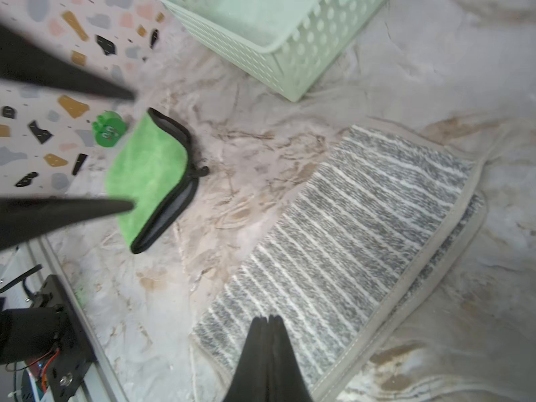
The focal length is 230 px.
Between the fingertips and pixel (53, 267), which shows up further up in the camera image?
pixel (53, 267)
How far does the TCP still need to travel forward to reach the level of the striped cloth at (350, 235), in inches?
4.2 in
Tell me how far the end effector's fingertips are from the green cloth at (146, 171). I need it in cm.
32.3 cm
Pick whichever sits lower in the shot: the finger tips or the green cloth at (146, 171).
the finger tips
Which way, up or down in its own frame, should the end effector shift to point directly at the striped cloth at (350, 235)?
down
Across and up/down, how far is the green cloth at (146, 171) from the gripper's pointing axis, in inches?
left 7.4 in and down 1.2 in
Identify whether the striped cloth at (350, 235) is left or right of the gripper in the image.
right
